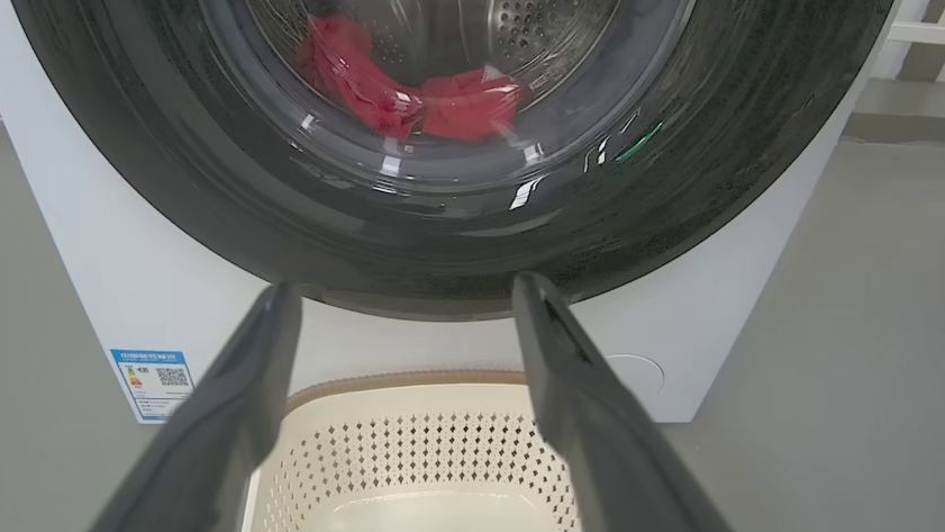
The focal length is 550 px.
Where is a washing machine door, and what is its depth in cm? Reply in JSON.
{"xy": [99, 86], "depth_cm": 31.8}
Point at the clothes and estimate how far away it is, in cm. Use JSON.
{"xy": [424, 107], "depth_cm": 44.5}
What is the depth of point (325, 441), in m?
0.479
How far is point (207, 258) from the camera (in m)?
0.429
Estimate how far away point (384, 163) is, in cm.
41.0
